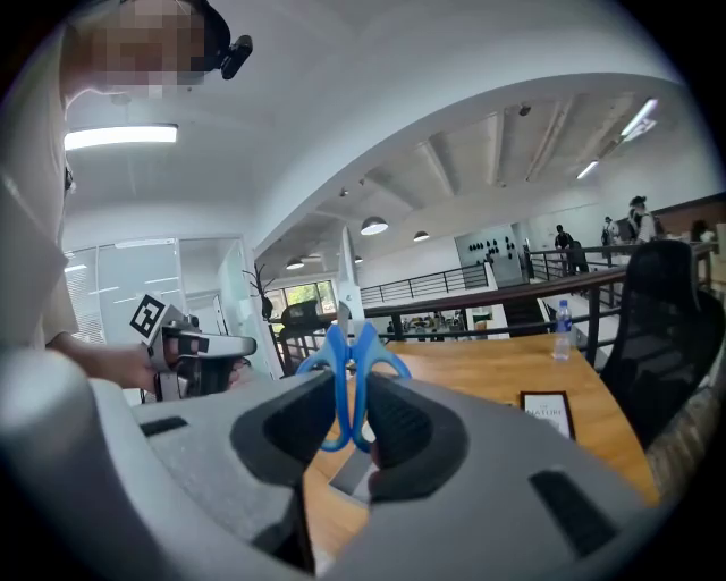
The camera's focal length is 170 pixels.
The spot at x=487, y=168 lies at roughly 3.62 m from the camera.
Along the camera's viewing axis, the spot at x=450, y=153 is 3.12 m out.
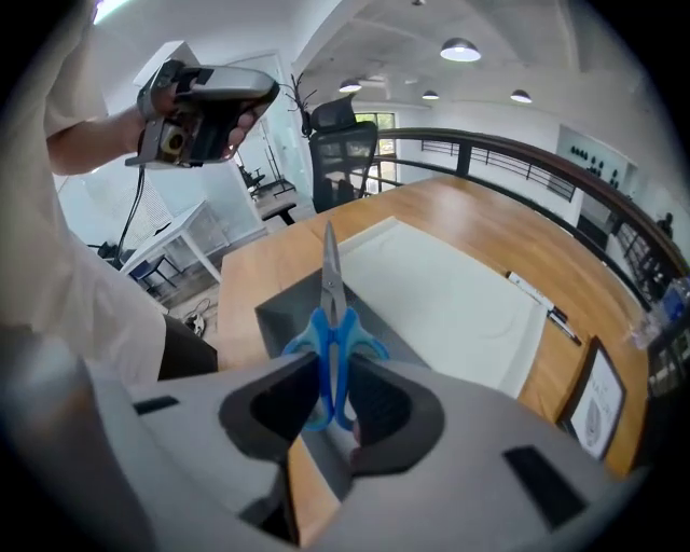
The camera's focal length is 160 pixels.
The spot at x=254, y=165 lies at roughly 3.45 m from the camera.
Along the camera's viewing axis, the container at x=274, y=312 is 0.20 m out.
